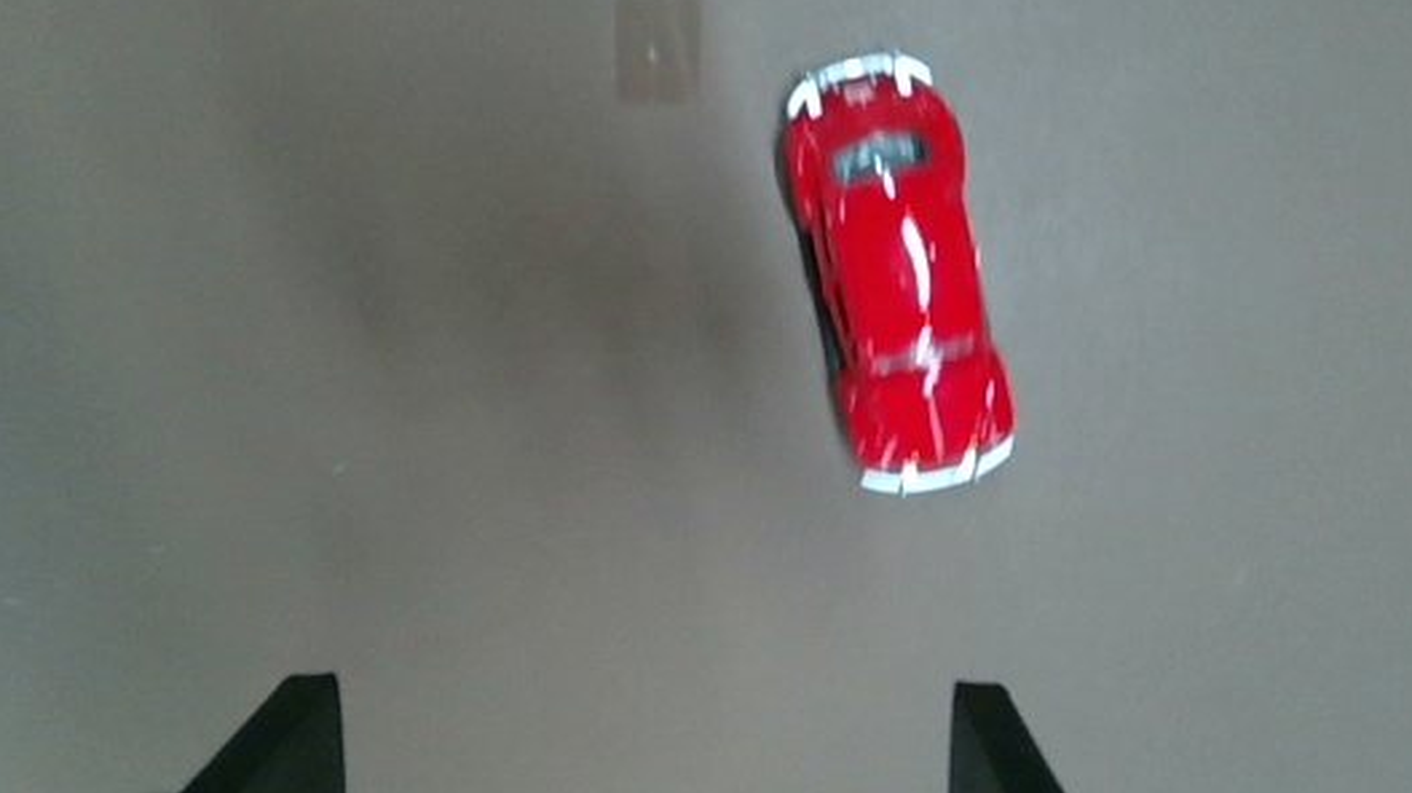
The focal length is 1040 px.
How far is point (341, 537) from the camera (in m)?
0.307
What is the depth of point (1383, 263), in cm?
28.9
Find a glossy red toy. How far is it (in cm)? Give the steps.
Position in the image: (869, 137)
Edges: (854, 60), (940, 488)
Apparent size = sqrt((940 - 854)^2 + (488 - 60)^2) = 437 px
Physical size ≈ 11.8 cm
Distance = focal length * physical size / apparent size = 1040 * 11.8 / 437 = 28.1 cm
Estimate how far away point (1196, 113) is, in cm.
28.2
